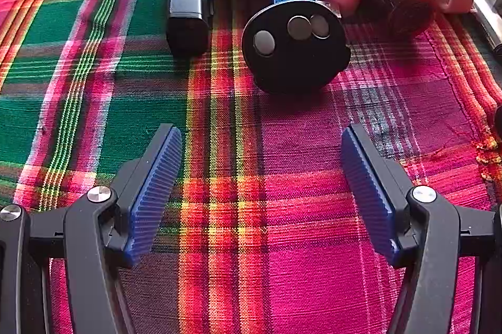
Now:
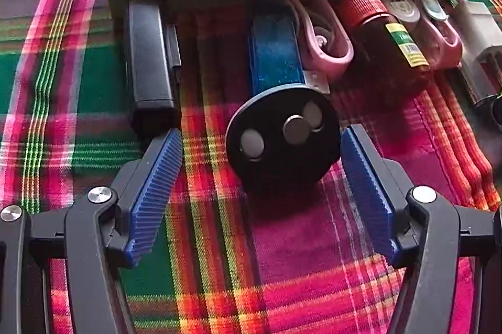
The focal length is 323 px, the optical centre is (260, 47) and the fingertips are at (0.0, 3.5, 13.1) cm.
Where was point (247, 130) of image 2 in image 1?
[260, 31]
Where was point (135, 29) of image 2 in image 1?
out of view
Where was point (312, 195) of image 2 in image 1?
[320, 98]
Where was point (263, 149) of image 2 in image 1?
[274, 48]
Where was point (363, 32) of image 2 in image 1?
out of view
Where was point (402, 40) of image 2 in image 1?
out of view
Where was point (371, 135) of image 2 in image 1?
[382, 58]
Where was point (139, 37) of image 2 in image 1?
out of view
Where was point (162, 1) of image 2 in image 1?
out of view
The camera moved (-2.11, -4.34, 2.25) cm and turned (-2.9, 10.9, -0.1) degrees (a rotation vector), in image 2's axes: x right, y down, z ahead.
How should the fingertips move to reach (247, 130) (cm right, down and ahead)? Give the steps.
Same point in image 1: (260, 31)
Lens distortion: small
With the camera's turn undone = (260, 31) rotated by (2.9, -10.9, 0.1) degrees = (198, 14)
Disparity in y = 14 - 130 = -116 px
Pixels from centre = 14 - 47 = -33 px
Depth = (focal length * move down - pixels from centre * move ahead) / disparity = (323 * (-4.34) - (-33) * 2.25) / (-116) = (-1401.82 - (-74.25)) / (-116) = -1327.57 / (-116) = 11.4 cm
Right of the camera = (x - centre x) * depth / focal length = (247 - 260) * 11.4 / 323 = -0.5 cm
Down from the camera = (y - centre y) * depth / focal length = (130 - 47) * 11.4 / 323 = 2.9 cm
Offset = (right, down, depth) - fingertips = (-0.5, 2.9, 11.4) - (0.0, 3.5, 13.1) = (-0.5, -0.6, -1.7) cm
Between the fingers? yes
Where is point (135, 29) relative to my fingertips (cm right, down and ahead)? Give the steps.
Same point in image 1: out of view, so can't triangulate
Estimated depth: about 12.7 cm
Right of the camera: about -5.2 cm
Down from the camera: about -0.8 cm
Offset = (right, down, depth) - fingertips = (-5.2, -0.8, 12.7) - (0.0, 3.5, 13.1) = (-5.2, -4.3, -0.4) cm
Between the fingers? no
